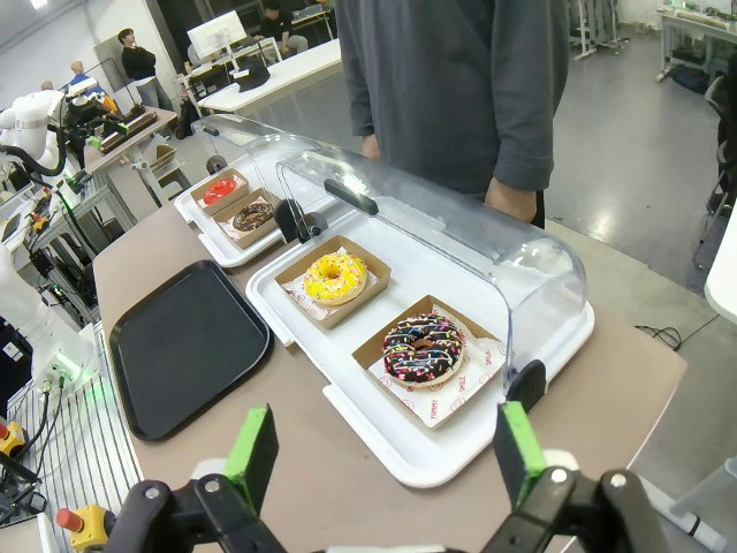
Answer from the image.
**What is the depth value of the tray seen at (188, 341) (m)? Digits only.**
0.634

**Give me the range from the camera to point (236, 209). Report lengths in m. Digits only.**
0.870

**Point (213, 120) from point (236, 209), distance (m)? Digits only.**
0.202

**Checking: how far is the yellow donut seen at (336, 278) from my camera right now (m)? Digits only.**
0.589

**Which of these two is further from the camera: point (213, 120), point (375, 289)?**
point (213, 120)

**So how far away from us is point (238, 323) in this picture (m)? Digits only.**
0.630

